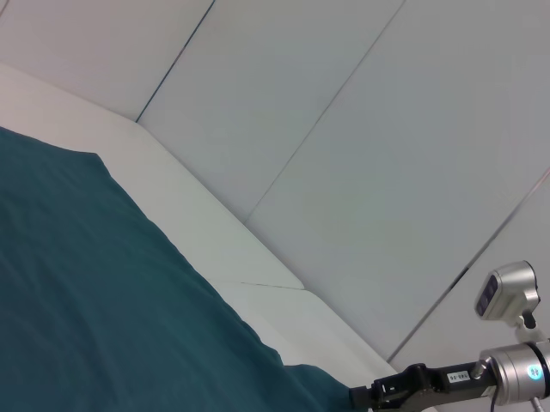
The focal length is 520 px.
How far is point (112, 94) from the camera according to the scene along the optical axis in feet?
3.526

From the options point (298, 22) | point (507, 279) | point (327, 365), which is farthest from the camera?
point (298, 22)

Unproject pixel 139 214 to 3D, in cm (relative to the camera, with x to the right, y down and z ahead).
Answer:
(-16.9, 0.6, 68.5)

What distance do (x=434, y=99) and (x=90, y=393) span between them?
719mm

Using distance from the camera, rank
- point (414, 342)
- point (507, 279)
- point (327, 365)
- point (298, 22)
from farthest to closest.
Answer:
point (298, 22) > point (414, 342) > point (327, 365) > point (507, 279)

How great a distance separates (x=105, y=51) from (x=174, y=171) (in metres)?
0.261

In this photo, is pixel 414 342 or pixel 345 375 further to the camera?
pixel 414 342

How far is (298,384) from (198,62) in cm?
77.8

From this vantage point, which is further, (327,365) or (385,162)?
(385,162)

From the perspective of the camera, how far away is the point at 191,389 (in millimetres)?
431

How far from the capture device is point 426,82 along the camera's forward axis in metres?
0.881

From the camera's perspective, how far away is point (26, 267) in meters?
0.433

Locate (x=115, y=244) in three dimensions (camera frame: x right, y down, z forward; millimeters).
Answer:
(-167, 38, 571)

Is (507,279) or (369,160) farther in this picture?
(369,160)

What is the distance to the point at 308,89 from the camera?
98.4cm

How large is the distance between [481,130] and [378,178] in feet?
0.582

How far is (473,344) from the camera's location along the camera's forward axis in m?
0.799

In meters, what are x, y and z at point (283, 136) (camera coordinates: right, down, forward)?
(0.027, -0.141, 1.000)

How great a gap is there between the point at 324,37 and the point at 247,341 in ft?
2.097

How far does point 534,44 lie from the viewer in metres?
0.810

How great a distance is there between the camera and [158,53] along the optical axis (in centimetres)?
109.2

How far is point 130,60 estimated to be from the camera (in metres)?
1.055

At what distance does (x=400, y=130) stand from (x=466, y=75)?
0.428 ft
